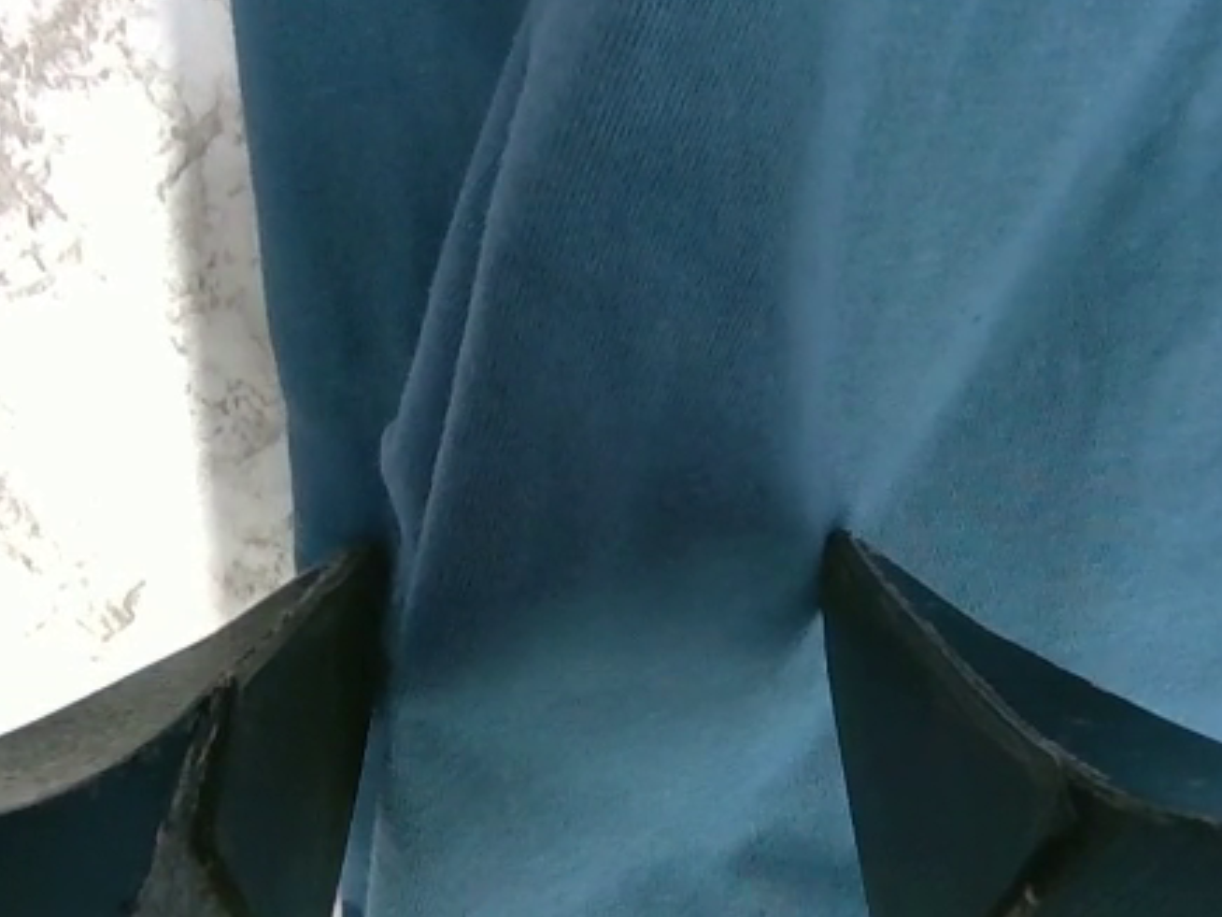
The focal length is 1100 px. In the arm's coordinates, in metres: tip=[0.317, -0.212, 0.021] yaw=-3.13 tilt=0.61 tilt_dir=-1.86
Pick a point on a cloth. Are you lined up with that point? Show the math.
Cloth: pixel (940, 155)
Going straight down, the gripper lands at: (597, 570)
Gap right in the picture ≈ 0.044 m
Gap up in the picture ≈ 0.054 m
Picture right, in the arm's axes = (cos(yaw), sin(yaw)) = (cos(-3.13), sin(-3.13)) = (-1.000, -0.012)
Picture up, in the arm's axes = (-sin(yaw), cos(yaw)) = (0.012, -1.000)
Move = gap right × picture right + gap up × picture up = 0.044 × (-1.000, -0.012) + 0.054 × (0.012, -1.000) = (-0.043, -0.055) m
Target = tip + move = (0.317, -0.212) + (-0.043, -0.055) = (0.274, -0.267) m
Distance to move = √((-0.043)² + (-0.055)²) = 0.070 m
Lined up (within 0.02 m)? 0.070 ≥ 0.02, so no
